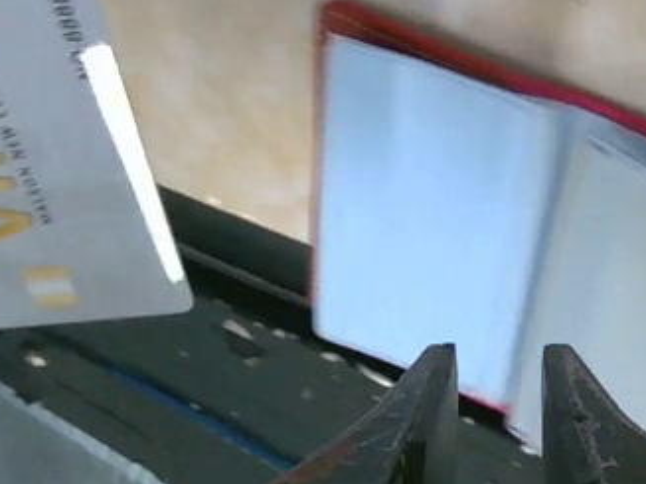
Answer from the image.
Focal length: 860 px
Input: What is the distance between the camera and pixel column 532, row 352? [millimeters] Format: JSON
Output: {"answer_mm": 222}
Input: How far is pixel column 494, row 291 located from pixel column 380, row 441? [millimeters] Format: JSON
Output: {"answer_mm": 130}
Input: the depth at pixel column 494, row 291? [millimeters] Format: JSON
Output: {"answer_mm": 222}
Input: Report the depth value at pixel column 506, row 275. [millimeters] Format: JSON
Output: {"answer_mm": 217}
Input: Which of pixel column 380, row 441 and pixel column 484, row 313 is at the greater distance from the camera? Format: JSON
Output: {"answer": "pixel column 484, row 313"}
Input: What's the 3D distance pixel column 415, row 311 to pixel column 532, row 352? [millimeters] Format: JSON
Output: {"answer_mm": 36}
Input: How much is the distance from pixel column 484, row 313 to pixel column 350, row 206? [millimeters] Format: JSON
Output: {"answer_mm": 46}
